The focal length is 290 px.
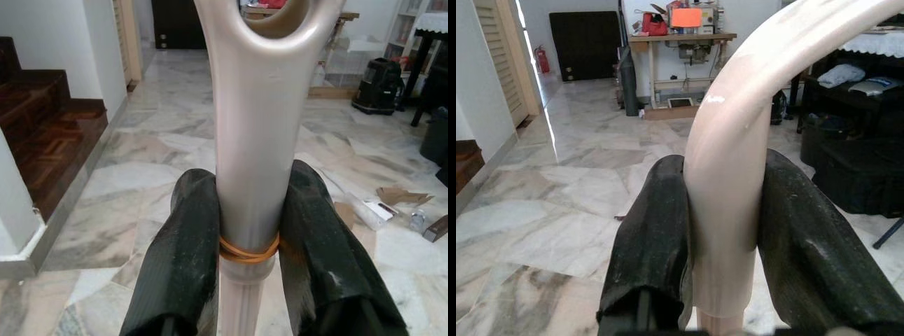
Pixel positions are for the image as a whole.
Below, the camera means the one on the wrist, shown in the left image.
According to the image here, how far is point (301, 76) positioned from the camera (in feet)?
0.208

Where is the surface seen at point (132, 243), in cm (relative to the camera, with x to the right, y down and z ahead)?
(-37.2, 29.2, 108.6)

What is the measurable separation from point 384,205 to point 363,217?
0.135 meters

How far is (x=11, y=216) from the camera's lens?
0.874 meters

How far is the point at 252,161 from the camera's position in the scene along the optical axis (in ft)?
0.233

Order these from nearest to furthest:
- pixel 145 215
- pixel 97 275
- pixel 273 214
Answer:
pixel 273 214 → pixel 97 275 → pixel 145 215

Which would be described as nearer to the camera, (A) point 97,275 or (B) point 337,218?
(B) point 337,218

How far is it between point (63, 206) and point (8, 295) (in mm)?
348

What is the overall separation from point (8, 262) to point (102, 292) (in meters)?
0.329

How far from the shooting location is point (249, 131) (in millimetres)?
67

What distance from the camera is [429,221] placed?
126.8 cm

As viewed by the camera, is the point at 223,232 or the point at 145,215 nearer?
the point at 223,232

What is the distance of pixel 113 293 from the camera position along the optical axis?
915 mm

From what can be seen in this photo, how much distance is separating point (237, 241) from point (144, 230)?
3.714 ft

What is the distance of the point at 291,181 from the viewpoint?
90mm

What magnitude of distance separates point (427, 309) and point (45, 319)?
118.2 cm

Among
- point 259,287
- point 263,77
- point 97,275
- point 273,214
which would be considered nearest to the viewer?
point 263,77

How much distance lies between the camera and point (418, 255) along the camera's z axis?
3.605 ft

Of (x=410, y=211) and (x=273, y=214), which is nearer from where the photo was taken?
(x=273, y=214)

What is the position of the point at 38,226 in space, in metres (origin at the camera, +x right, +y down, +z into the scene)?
(-0.678, 0.210, 1.006)

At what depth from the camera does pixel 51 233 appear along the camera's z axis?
105.4cm

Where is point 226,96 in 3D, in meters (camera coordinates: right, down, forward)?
(0.000, -0.016, 0.065)

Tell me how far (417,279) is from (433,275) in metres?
0.074
